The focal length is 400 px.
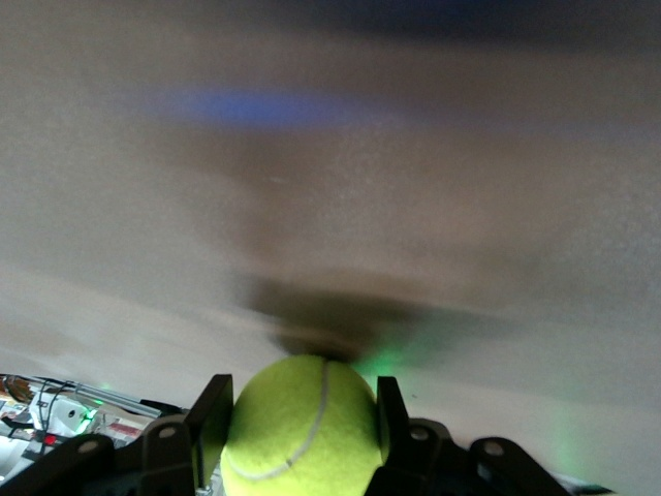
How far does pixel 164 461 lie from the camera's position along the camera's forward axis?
0.328 ft

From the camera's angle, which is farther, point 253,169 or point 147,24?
point 253,169

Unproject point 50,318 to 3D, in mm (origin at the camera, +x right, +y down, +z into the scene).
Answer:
(-185, 45, 259)

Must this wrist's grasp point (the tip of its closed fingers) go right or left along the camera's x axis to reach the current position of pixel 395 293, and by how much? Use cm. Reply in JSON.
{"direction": "right", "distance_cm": 2.8}

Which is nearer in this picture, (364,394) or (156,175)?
(156,175)

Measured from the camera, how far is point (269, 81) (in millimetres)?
65

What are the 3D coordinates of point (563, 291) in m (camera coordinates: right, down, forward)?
(0.054, 0.010, 0.092)

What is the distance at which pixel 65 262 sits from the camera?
0.16 metres

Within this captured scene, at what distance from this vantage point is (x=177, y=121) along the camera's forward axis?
0.08 metres

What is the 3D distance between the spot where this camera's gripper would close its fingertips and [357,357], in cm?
2.6

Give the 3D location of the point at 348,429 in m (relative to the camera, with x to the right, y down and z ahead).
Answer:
(0.005, 0.058, 0.129)

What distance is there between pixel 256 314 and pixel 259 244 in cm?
5.5

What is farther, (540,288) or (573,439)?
(573,439)

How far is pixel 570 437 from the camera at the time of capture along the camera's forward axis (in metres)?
0.19

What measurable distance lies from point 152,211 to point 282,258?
3.8 centimetres

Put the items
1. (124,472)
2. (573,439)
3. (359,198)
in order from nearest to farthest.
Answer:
(359,198)
(124,472)
(573,439)

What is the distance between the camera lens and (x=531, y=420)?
0.601 ft

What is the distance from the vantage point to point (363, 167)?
0.08 metres

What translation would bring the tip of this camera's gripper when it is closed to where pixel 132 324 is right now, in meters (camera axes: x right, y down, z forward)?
(-0.101, -0.018, 0.057)

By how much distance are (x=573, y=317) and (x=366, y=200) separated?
0.06m

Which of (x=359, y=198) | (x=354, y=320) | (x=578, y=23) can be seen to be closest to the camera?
(x=578, y=23)

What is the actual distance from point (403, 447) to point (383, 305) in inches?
1.55

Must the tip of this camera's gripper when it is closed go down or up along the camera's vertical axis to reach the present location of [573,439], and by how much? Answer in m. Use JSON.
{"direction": "down", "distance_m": 0.033}

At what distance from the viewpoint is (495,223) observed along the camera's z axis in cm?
7.9

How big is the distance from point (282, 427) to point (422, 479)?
0.169 ft

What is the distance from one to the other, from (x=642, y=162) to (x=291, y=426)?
112 mm

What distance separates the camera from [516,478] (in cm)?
9.3
